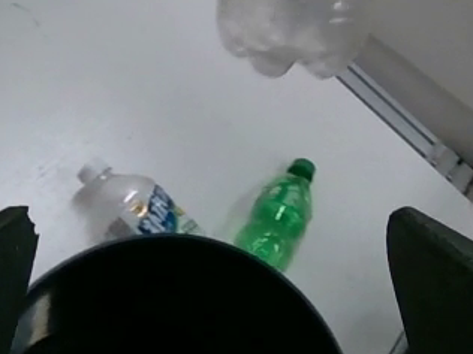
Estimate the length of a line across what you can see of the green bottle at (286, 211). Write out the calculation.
Actual span ≈ 6.0 cm
Edge pixels: (259, 196), (307, 222)
Span in the image = sqrt((307 - 259)^2 + (222 - 196)^2) = 55 px
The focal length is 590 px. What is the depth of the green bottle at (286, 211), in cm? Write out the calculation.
Depth = focal length * actual span / span in the image = 590 * 6.0 / 55 = 64.4 cm
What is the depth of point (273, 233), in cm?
60.9
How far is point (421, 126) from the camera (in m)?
0.822
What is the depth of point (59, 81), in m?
0.649
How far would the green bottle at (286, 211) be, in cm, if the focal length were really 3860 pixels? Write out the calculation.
Depth = focal length * actual span / span in the image = 3860 * 6.0 / 55 = 421.1 cm
